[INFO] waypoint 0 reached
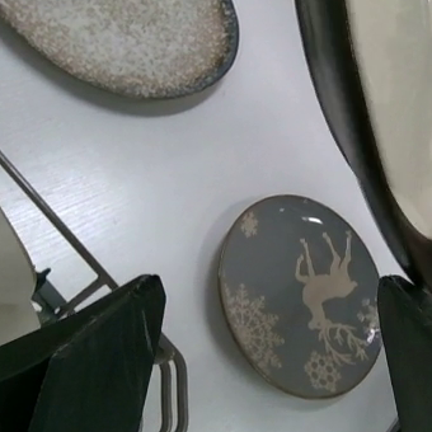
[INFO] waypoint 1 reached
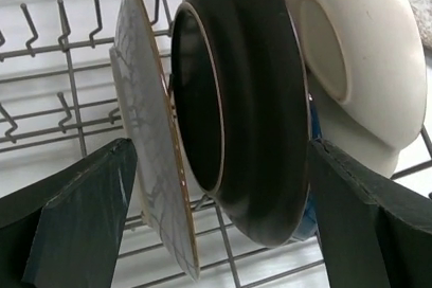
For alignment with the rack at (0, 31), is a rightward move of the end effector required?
no

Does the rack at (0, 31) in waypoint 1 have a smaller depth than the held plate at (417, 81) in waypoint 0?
no

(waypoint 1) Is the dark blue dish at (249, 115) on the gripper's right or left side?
right

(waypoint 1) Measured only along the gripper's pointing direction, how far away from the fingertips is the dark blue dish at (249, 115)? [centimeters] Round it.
5 centimetres

